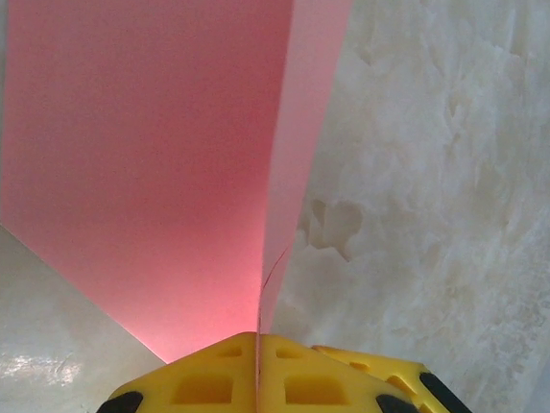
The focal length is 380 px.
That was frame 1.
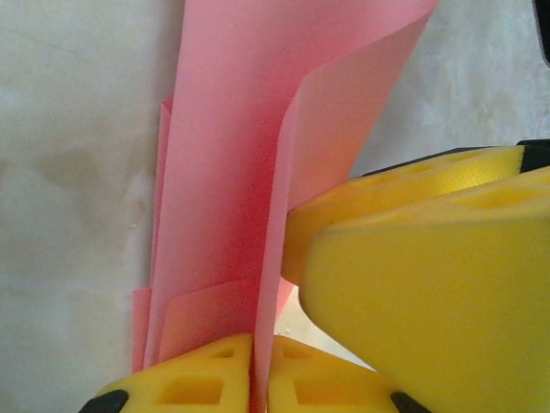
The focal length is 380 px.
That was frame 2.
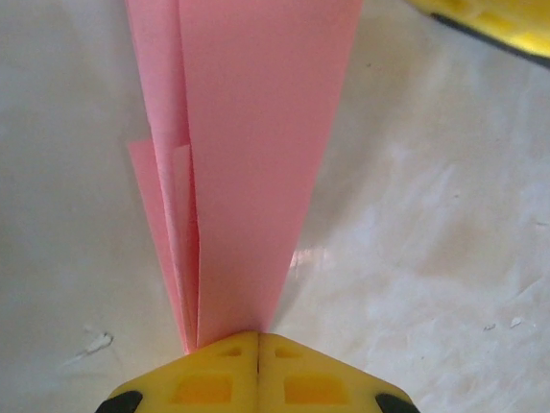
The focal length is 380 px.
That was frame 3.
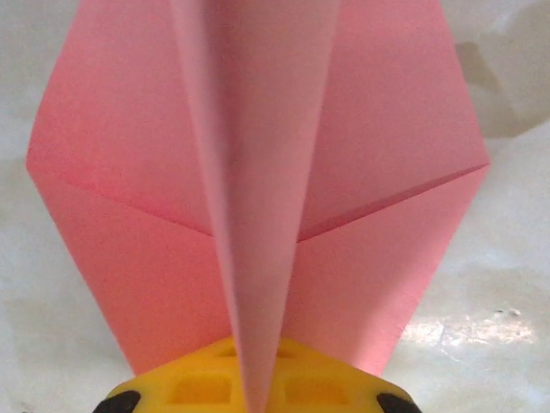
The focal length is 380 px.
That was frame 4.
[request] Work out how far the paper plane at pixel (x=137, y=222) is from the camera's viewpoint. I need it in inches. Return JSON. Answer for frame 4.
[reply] {"result_in": 3.5}
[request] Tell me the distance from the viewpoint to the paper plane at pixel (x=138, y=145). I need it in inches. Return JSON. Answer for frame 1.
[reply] {"result_in": 4.4}
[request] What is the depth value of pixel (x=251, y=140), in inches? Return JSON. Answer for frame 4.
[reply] {"result_in": 3.1}
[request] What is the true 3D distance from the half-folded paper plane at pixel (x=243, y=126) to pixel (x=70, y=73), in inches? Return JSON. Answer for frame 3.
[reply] {"result_in": 1.3}
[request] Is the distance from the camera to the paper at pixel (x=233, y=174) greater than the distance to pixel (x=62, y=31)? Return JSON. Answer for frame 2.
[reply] {"result": true}
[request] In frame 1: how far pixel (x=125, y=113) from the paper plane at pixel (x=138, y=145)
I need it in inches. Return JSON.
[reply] {"result_in": 0.4}
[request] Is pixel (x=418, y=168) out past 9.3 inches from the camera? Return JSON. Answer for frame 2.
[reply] {"result": false}
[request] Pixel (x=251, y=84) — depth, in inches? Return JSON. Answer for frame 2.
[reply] {"result_in": 3.6}
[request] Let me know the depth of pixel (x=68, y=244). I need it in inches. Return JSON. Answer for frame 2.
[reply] {"result_in": 2.7}
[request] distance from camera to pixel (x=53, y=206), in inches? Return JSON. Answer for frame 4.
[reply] {"result_in": 3.5}
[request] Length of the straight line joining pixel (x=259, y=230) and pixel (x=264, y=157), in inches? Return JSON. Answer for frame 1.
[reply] {"result_in": 1.1}
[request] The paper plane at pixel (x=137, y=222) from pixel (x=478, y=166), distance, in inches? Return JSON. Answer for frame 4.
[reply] {"result_in": 3.1}
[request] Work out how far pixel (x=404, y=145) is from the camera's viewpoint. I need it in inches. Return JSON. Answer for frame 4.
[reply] {"result_in": 3.3}
